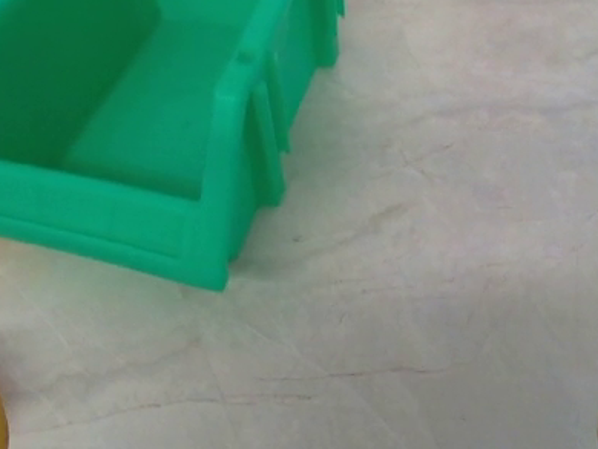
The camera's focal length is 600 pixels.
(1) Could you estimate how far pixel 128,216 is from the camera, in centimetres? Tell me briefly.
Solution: The estimated depth of pixel 128,216 from the camera is 20.5 cm.
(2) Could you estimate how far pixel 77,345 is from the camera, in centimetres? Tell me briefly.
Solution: The estimated depth of pixel 77,345 from the camera is 22.5 cm.
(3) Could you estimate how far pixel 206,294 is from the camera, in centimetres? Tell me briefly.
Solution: The estimated depth of pixel 206,294 from the camera is 23.2 cm.
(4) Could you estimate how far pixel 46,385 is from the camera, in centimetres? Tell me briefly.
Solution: The estimated depth of pixel 46,385 from the camera is 21.7 cm.
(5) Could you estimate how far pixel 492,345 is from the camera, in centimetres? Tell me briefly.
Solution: The estimated depth of pixel 492,345 from the camera is 20.8 cm.
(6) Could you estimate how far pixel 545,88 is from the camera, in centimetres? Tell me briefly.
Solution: The estimated depth of pixel 545,88 from the camera is 27.6 cm.
